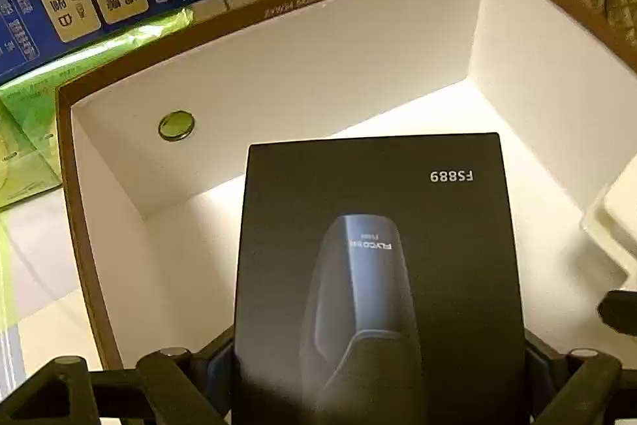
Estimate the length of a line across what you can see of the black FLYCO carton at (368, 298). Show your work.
Physical size ≈ 7.6 cm
Opposite edges: (235, 302), (519, 294)
Size in the image = √((519 - 235)² + (302 - 294)²) = 284 px
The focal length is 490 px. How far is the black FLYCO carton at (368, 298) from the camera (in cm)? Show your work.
Depth = focal length · physical size / size in the image = 490 · 7.6 / 284 = 13.1 cm
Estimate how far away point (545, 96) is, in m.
0.275
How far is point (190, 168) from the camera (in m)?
0.269
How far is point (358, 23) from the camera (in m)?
0.250
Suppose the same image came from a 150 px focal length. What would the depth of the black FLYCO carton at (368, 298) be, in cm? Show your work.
Depth = focal length · physical size / size in the image = 150 · 7.6 / 284 = 4.0 cm
